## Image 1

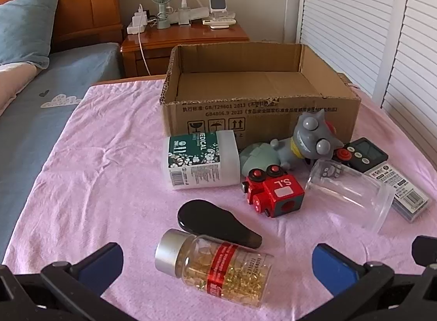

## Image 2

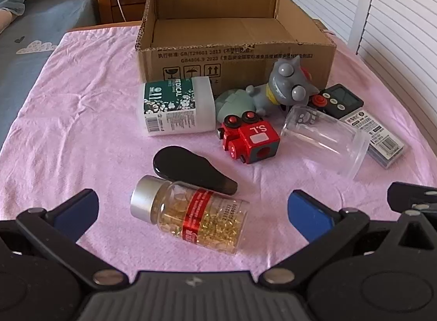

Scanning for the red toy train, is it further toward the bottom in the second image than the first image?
no
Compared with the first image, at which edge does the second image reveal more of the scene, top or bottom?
bottom
